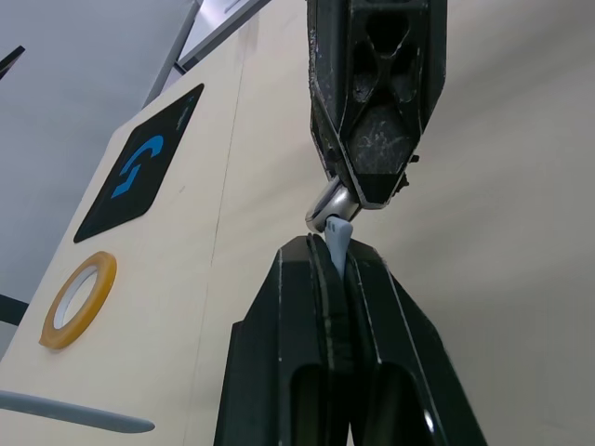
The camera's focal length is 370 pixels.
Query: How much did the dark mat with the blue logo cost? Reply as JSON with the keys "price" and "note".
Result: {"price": null, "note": "can't tell from the photo"}
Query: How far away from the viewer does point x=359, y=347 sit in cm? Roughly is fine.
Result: roughly 6 centimetres
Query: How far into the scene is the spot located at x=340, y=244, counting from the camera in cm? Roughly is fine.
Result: roughly 8 centimetres
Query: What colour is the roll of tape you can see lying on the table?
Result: Yellow-orange
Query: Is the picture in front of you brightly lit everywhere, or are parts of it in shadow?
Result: Parts are in shadow
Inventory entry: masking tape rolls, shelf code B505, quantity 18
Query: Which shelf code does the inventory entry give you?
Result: B505
